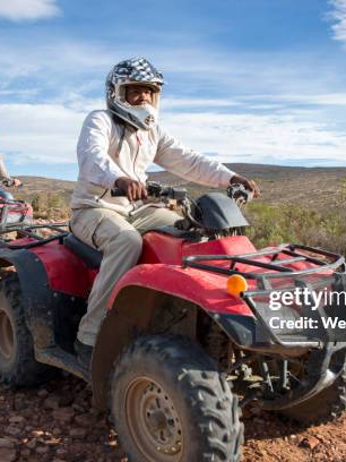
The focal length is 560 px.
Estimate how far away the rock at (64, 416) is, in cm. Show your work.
Edge pixels: (52, 414), (74, 414)
Real span: about 15.0 cm
Span in the image = 74 - 52 = 22 px
Distance = focal length * real span / span in the image = 560 * 15.0 / 22 = 381.8 cm
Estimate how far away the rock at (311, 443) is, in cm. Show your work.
Edge pixels: (299, 442), (320, 442)
Real span: about 12.7 cm
Span in the image = 320 - 299 = 21 px
Distance = focal length * real span / span in the image = 560 * 12.7 / 21 = 338.7 cm
